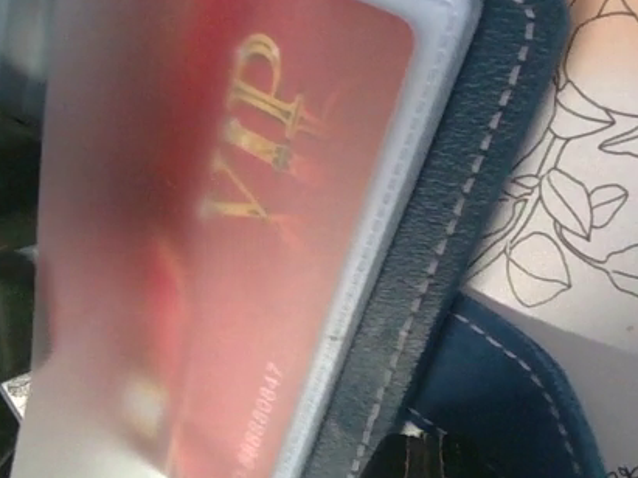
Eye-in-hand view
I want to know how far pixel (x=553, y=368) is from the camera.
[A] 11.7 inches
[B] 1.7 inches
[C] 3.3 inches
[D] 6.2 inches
C

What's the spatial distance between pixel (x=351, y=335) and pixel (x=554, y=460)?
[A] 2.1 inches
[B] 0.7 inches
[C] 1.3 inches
C

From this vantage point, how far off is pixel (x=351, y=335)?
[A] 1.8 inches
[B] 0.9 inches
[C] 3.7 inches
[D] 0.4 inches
C

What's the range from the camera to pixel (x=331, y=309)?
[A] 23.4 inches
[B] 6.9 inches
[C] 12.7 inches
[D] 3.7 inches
D

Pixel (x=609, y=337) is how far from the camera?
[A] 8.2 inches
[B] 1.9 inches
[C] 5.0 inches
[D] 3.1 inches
D

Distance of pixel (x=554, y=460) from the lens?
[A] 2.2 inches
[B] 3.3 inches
B

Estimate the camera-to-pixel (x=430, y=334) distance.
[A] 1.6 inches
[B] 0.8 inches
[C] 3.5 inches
C

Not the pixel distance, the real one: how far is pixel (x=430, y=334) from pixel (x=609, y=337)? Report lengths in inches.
0.9 inches

